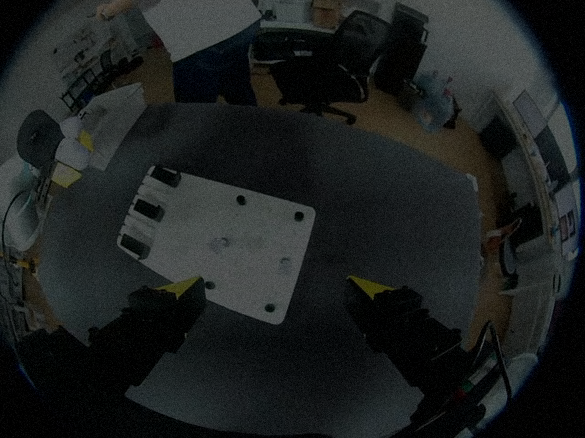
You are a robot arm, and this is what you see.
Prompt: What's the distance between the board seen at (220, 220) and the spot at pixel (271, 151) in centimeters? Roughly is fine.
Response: 13

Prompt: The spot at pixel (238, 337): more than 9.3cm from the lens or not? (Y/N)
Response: Y

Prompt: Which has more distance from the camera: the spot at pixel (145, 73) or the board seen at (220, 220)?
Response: spot at pixel (145, 73)

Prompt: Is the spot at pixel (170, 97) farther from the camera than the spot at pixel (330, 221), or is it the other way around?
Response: spot at pixel (170, 97)

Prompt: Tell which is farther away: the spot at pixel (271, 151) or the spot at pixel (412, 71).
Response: spot at pixel (412, 71)

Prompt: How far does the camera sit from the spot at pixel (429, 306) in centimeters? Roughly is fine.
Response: 21

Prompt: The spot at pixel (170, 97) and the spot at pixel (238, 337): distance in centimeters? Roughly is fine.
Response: 223

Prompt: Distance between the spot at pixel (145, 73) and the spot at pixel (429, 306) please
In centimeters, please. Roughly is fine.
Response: 382

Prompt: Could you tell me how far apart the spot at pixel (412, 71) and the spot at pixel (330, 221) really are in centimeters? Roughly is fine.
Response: 195

